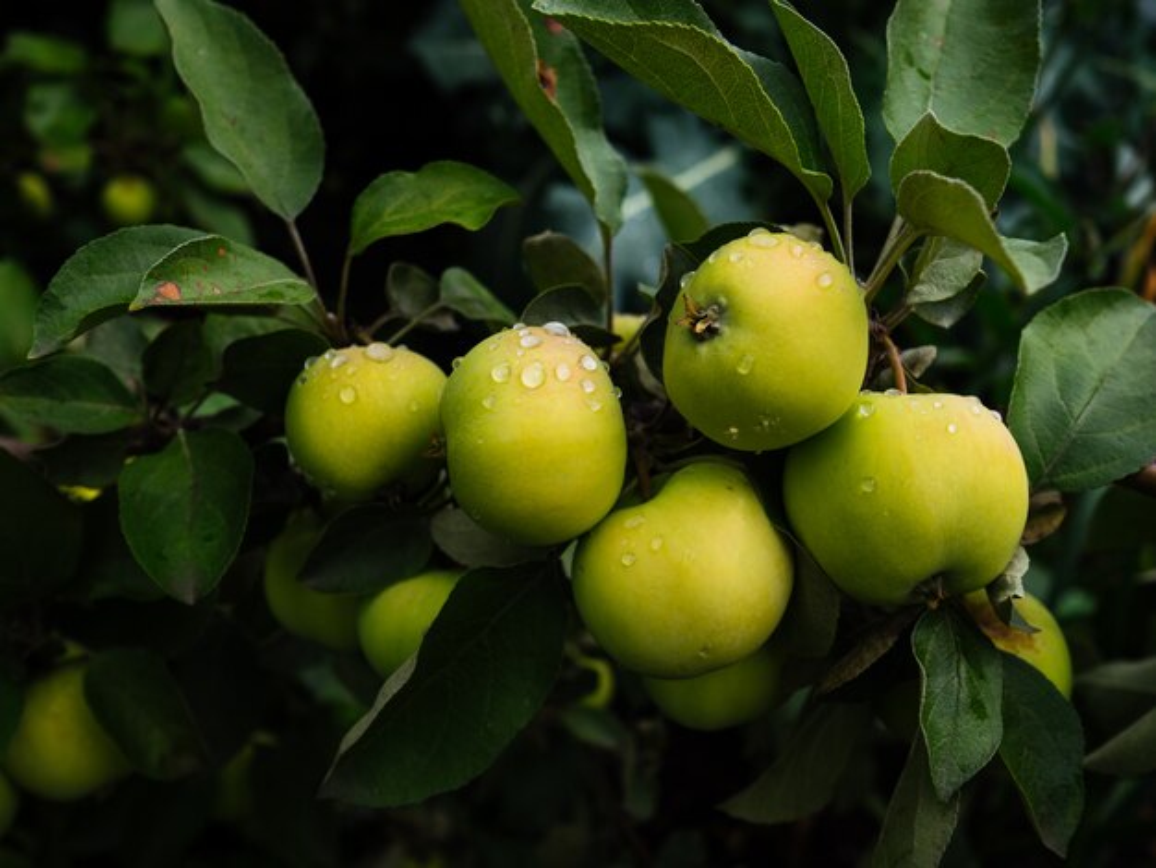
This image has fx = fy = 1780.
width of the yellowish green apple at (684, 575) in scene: 60 mm
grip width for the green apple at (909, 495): 68 mm
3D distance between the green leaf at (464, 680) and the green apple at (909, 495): 154 mm
